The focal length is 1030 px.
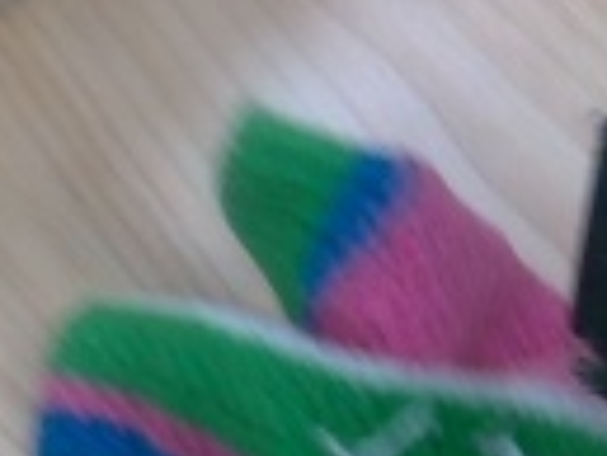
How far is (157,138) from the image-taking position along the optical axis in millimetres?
209

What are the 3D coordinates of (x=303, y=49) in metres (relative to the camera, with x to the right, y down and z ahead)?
(0.000, -0.038, 0.219)

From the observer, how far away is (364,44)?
0.724 feet

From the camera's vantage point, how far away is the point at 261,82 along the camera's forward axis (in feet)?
0.706

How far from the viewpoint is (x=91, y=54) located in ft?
0.700

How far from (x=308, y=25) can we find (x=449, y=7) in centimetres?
3.1

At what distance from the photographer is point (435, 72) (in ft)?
0.721

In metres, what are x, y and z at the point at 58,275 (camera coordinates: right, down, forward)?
(-0.048, 0.009, 0.197)

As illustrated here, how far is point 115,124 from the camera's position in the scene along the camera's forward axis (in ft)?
0.685

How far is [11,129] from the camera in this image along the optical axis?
0.206m

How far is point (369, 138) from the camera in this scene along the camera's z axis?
0.213 m

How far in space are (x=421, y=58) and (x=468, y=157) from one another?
24 millimetres

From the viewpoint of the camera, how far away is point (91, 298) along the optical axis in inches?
7.71

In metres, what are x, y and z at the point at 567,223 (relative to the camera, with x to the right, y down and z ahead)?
(0.051, -0.001, 0.211)

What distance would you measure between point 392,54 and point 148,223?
6.4 cm
